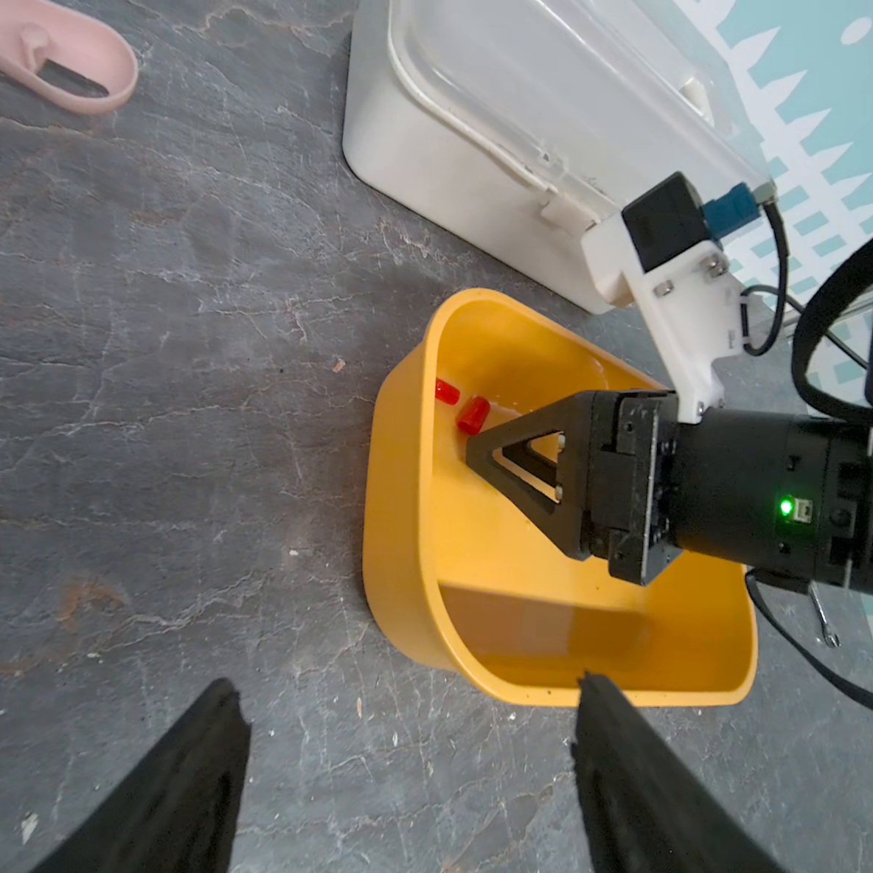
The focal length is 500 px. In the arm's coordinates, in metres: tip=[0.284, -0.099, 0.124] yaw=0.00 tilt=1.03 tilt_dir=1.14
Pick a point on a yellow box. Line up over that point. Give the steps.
Yellow box: at (515, 616)
Going straight down, the gripper lands at: (225, 690)
Offset right in the image ≈ 0.148 m
Offset up in the image ≈ 0.030 m
Image right, in the arm's axes = (cos(yaw), sin(yaw)) = (cos(0.00), sin(0.00)) = (1.000, 0.000)
Image up, in the arm's axes = (-sin(yaw), cos(yaw)) = (0.000, 1.000)
Move = offset right × image right + offset up × image up = 0.148 × (1.000, 0.000) + 0.030 × (0.000, 1.000) = (0.148, 0.030) m
Goal = tip + move = (0.284, -0.099) + (0.148, 0.030) = (0.432, -0.069) m
Length of the move = √(0.148² + 0.030²) = 0.151 m
Lined up already (within 0.02 m)? 0.151 ≥ 0.02, so no
